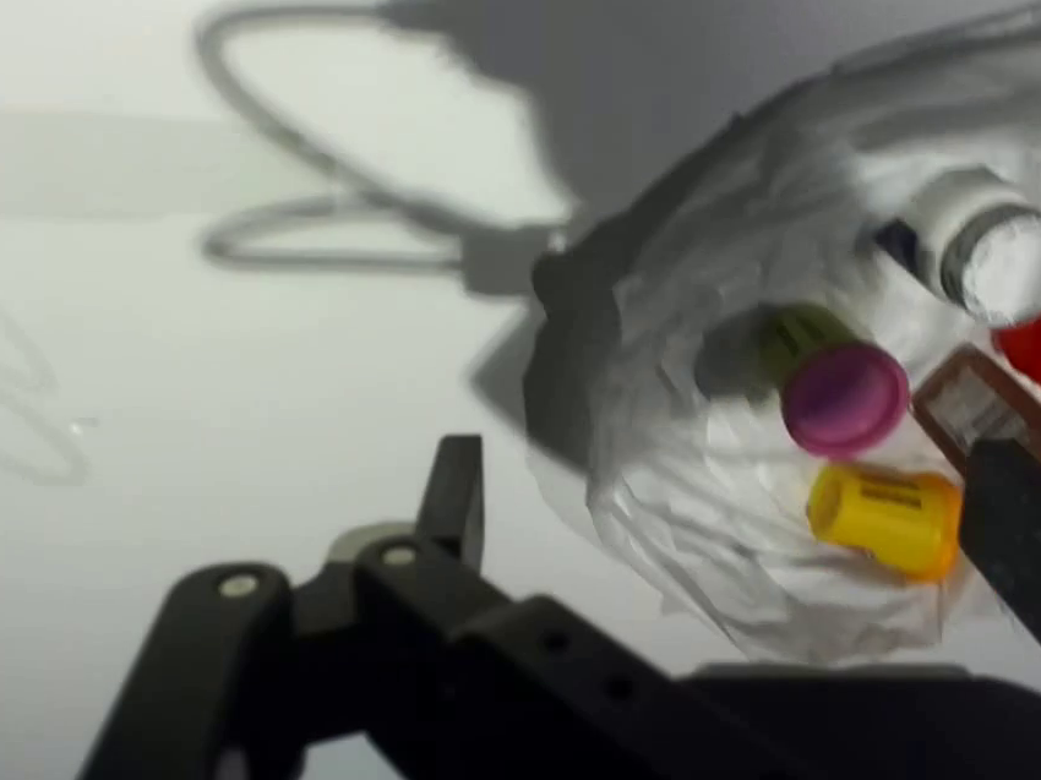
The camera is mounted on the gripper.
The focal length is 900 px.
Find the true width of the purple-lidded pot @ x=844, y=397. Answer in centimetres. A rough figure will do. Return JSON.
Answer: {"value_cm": 5}
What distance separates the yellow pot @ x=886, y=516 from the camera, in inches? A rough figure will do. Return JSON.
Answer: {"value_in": 16}
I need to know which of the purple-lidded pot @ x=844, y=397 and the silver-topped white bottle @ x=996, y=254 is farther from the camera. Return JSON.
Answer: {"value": "purple-lidded pot"}
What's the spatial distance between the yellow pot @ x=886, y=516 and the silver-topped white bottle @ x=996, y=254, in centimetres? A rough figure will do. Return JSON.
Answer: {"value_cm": 15}
